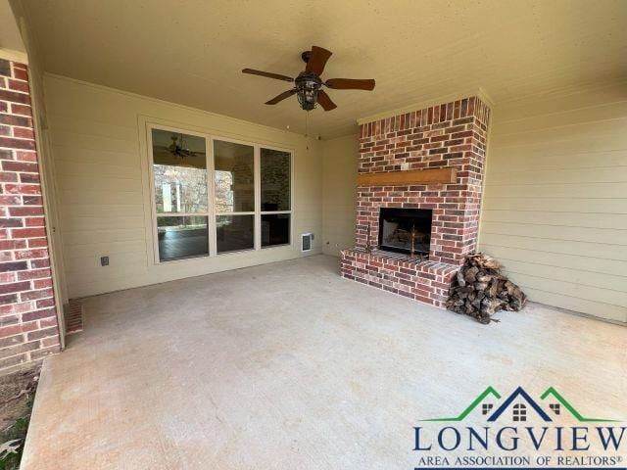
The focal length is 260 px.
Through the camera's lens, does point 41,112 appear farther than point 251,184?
No

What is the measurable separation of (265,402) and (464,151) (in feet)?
11.3

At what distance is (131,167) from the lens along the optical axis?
11.6 feet

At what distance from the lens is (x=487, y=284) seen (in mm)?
3123

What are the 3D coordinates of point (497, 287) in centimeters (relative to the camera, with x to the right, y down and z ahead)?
(225, 64, 322)

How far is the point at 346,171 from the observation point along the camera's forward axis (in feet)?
18.2

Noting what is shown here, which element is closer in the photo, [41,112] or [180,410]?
[180,410]

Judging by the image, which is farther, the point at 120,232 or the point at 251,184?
the point at 251,184

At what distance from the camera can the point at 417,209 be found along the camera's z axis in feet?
12.3

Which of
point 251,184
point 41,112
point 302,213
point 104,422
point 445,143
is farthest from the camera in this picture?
point 302,213

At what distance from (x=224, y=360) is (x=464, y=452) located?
1648 mm

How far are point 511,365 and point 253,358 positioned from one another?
2.03 m

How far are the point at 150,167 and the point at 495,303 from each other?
4745 millimetres

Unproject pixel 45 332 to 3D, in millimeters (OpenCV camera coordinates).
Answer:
(-2107, 767, 2070)

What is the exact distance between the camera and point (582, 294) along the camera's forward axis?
3037 mm

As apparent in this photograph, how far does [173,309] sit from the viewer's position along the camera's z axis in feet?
9.77

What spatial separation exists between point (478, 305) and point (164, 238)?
427cm

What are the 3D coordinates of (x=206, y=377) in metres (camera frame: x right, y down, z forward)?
(-0.76, 1.02, 1.88)

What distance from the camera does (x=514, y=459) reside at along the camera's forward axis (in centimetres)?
133

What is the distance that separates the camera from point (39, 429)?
4.69 feet

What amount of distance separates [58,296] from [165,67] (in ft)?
7.88

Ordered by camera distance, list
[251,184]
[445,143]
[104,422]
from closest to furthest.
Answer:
[104,422]
[445,143]
[251,184]

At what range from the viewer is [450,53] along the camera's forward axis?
7.91ft
